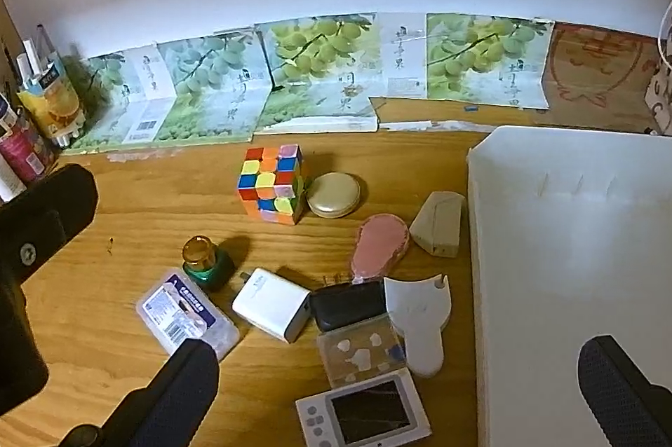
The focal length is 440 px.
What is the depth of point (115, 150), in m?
0.50
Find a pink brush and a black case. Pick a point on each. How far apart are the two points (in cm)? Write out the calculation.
Pink brush: at (379, 246), depth ≈ 37.4 cm
Black case: at (351, 307), depth ≈ 33.9 cm
Offset in the image plane ≈ 5.1 cm
Depth offset = 37.4 − 33.9 = 3.5 cm
Straight-line distance = √(offset in the image plane² + depth offset²) = √(5.1² + 3.5²) = 6.2 cm
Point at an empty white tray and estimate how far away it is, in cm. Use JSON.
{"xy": [616, 282], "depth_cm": 35.7}
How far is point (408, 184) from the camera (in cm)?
43.7
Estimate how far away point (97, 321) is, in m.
0.35
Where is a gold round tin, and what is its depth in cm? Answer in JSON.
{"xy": [332, 195], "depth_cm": 41.5}
